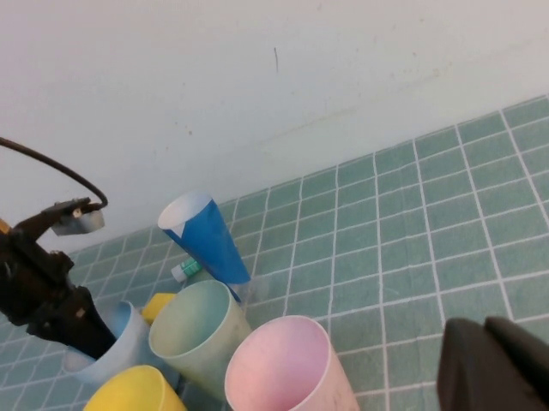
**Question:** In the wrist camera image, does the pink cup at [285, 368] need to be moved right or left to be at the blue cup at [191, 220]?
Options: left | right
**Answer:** left

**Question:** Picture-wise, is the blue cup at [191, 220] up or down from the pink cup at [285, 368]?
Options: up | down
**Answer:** up

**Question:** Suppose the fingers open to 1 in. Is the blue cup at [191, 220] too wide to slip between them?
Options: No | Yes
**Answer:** Yes

